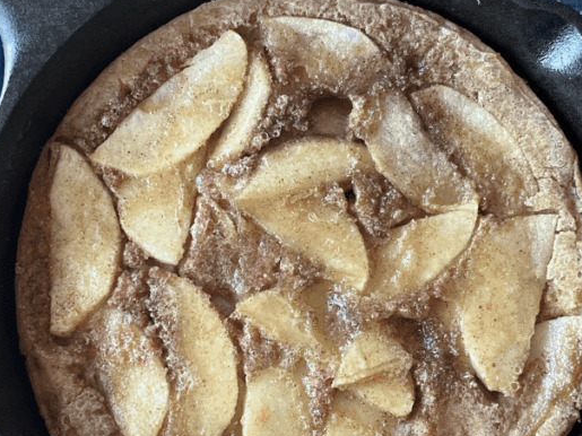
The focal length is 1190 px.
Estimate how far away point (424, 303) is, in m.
0.34
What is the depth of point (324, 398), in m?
0.34
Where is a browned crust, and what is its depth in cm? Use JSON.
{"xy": [466, 413], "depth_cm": 34.5}
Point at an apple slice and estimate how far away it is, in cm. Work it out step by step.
Position in the image: (79, 241)
Endpoints: (71, 333), (79, 153)
Size in the image = √((79 − 71)² + (333 − 153)²) = 180 px
Physical size ≈ 5.3 cm
Distance = focal length × physical size ÷ size in the image = 1190 × 5.3 ÷ 180 = 35.0 cm
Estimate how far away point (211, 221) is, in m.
0.34
